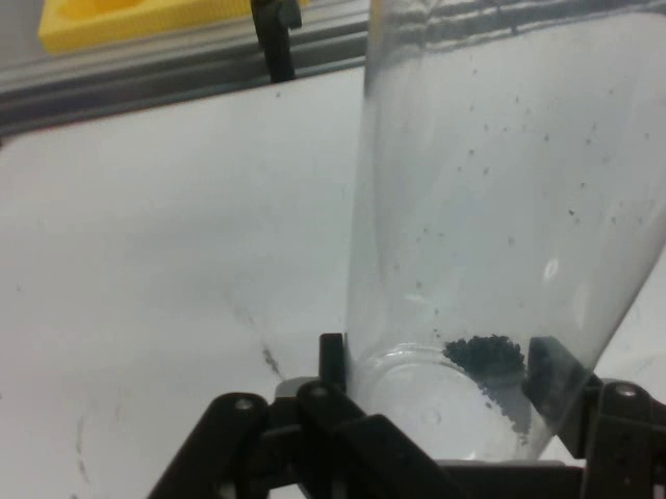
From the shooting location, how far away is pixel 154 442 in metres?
0.357

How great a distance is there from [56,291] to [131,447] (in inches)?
5.51

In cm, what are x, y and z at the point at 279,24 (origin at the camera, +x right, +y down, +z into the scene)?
(-4.7, -19.8, 55.4)

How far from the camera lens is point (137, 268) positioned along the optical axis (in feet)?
1.452

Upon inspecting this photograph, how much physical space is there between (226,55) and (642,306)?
483 mm

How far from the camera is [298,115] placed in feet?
1.716

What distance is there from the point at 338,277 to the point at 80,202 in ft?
0.731

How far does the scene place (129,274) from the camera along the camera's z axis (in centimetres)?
44.0

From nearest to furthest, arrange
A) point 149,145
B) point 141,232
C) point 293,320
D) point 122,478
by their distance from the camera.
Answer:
point 122,478 < point 293,320 < point 141,232 < point 149,145

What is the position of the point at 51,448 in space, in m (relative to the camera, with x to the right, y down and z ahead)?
(-0.161, 0.114, 0.363)

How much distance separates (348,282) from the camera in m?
0.410

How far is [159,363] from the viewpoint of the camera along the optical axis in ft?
1.280

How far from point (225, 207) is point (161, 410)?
16.2 cm

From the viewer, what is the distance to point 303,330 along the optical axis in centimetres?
39.1

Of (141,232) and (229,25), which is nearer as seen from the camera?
(141,232)

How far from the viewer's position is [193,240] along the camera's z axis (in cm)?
45.2

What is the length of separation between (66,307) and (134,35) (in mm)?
383

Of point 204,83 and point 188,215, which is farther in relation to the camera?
point 204,83

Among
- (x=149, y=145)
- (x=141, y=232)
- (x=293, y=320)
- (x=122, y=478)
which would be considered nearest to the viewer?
(x=122, y=478)

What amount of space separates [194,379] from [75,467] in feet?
0.256

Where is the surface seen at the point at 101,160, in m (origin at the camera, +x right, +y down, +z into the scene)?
(-0.191, -0.074, 0.522)

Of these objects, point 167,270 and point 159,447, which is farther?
point 167,270

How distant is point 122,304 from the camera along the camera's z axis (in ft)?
1.394
